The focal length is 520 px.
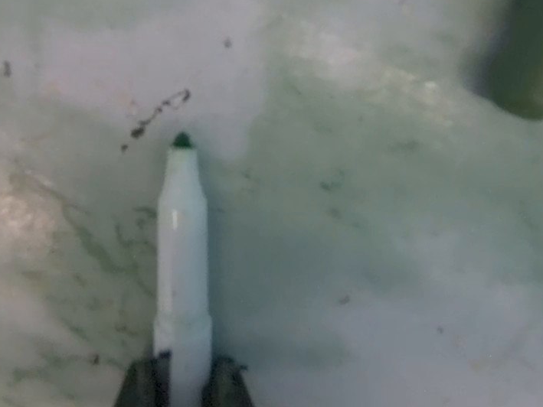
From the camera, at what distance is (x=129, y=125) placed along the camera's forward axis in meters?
0.08

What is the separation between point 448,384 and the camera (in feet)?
0.36

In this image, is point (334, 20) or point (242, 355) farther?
point (242, 355)

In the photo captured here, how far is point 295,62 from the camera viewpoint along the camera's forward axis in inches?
3.20

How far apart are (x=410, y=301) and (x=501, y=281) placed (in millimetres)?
16

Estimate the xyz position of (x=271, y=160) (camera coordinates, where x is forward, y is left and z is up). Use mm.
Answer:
(88, 0, 7)

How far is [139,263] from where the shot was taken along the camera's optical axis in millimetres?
92

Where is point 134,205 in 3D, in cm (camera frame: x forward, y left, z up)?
(8.8, 2.4, 0.0)

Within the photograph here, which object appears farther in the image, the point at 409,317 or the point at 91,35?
the point at 409,317

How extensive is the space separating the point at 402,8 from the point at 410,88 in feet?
0.04

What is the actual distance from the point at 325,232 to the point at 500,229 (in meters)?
0.03

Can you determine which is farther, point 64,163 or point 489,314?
point 489,314

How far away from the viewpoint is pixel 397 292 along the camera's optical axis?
101 millimetres

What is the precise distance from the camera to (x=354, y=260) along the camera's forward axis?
3.84 inches

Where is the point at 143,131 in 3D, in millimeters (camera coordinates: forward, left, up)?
(82, 21, 11)

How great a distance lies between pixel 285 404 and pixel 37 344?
0.157 feet

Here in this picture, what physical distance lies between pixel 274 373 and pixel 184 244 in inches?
1.28

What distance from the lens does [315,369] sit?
10.6 cm

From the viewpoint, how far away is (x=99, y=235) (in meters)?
0.09

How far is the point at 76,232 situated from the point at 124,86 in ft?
0.09

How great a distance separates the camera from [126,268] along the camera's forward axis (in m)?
0.09
